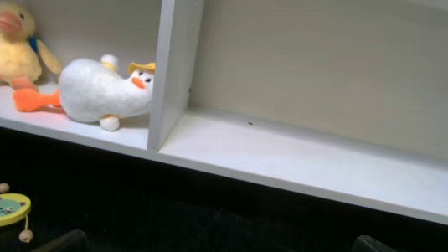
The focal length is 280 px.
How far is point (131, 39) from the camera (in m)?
0.417
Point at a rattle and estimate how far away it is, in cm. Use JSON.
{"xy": [1, 208], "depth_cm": 28.5}
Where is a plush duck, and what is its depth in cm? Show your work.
Position in the image: (101, 97)
Endpoints: (78, 121), (89, 60)
Span in the image = √((89 − 78)² + (121 − 60)²) = 62 px
Physical span ≈ 7.5 cm
Distance from the camera = focal length × physical span ÷ span in the image = 280 × 7.5 ÷ 62 = 33.9 cm
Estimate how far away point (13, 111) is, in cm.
31.9
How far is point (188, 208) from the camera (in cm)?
36.5
